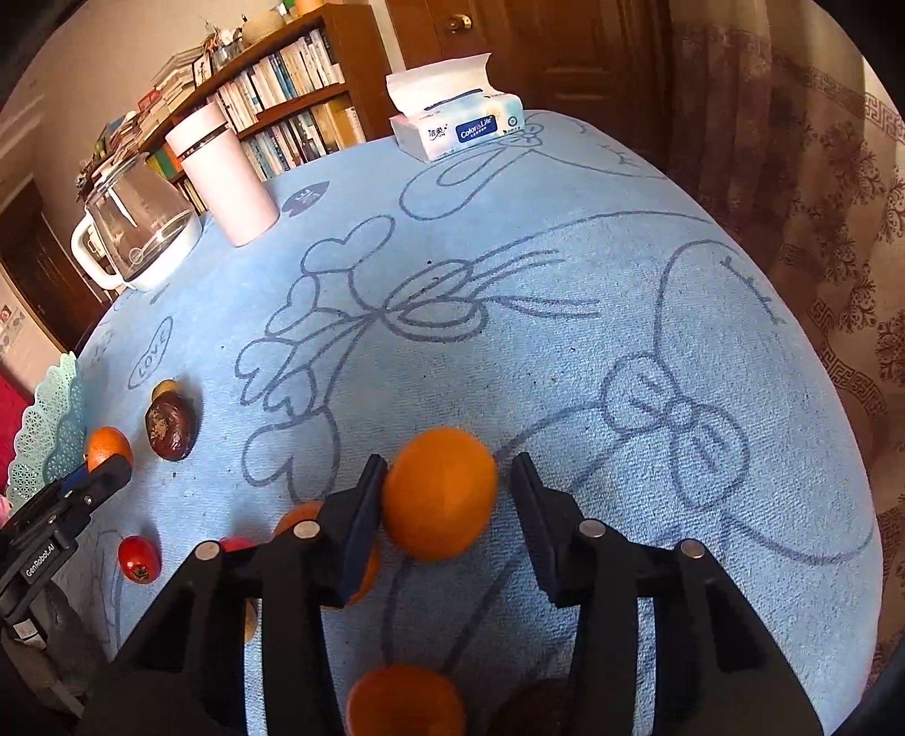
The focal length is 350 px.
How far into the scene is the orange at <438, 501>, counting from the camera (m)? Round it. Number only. 0.10
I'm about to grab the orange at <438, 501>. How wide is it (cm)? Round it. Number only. 4
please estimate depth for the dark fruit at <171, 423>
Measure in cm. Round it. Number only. 15
